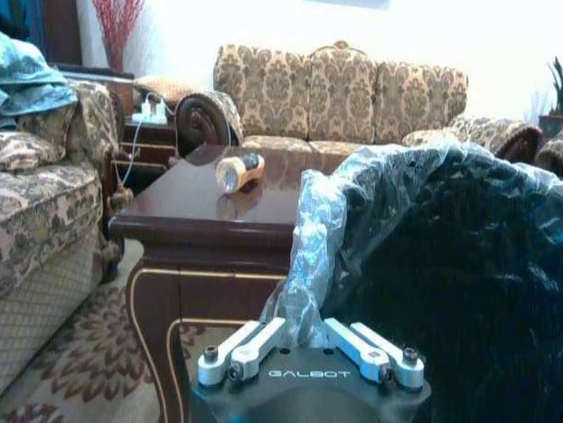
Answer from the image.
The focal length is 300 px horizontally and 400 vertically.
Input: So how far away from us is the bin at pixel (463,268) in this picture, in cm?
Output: ~23.4 cm
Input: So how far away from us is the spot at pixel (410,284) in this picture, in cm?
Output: ~23.7 cm
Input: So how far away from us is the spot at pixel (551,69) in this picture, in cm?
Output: ~267.1 cm
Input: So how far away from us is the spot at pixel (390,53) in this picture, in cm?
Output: ~260.8 cm
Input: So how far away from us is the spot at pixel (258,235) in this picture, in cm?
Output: ~61.6 cm
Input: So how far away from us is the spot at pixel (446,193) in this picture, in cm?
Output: ~22.7 cm
